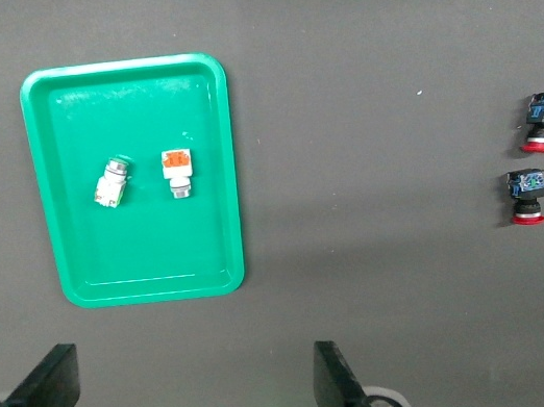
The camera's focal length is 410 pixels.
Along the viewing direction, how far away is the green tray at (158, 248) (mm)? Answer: about 594 mm
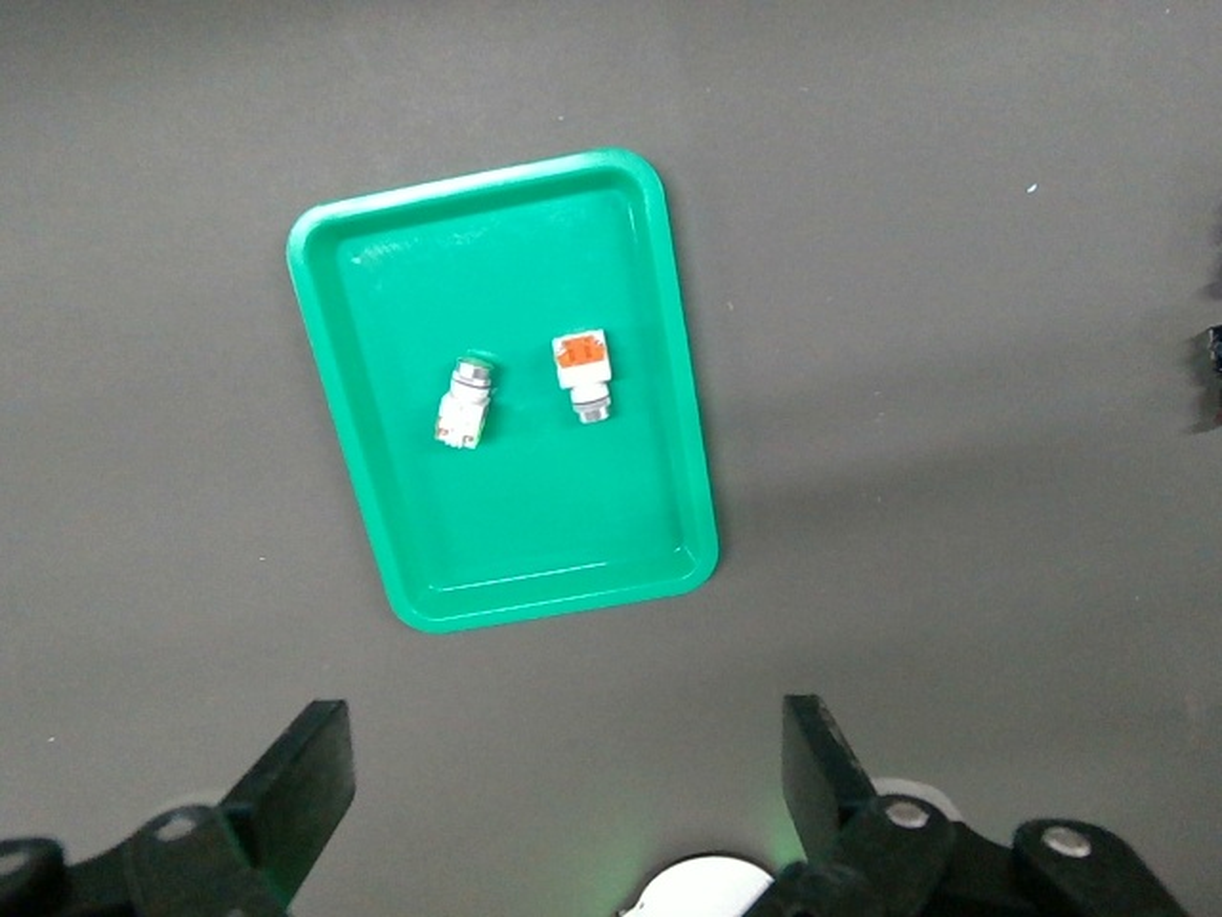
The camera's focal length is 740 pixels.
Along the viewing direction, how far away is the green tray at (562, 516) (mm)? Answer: about 594 mm
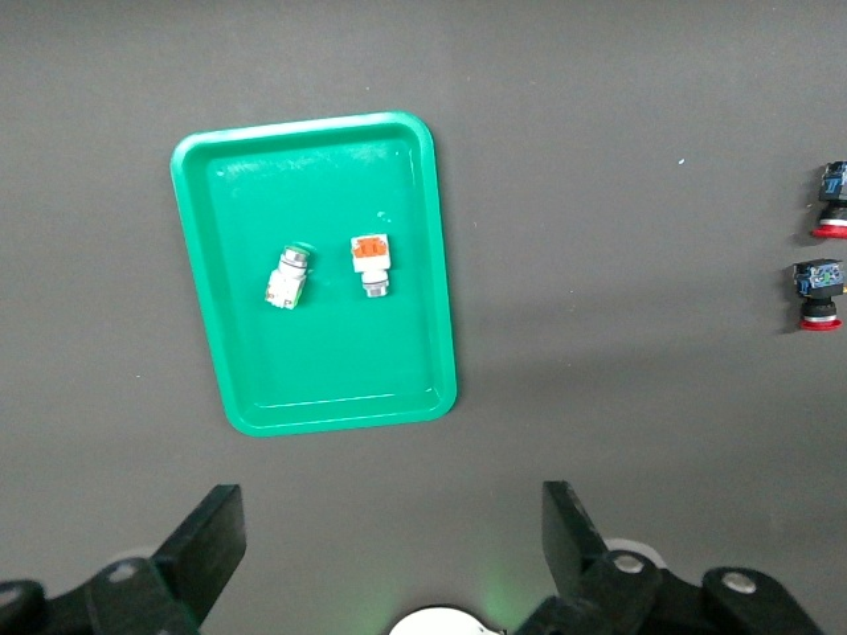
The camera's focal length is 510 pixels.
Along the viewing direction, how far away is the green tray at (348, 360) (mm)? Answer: about 593 mm
